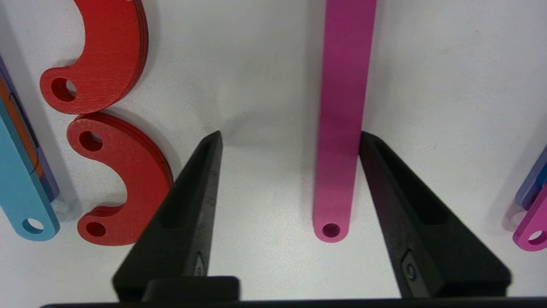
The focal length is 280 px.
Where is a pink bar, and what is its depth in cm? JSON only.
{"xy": [344, 128], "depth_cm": 11.8}
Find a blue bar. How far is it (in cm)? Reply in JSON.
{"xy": [22, 188], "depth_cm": 12.4}
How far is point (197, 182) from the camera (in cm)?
9.6
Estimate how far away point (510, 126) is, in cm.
12.6
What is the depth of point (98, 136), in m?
0.12
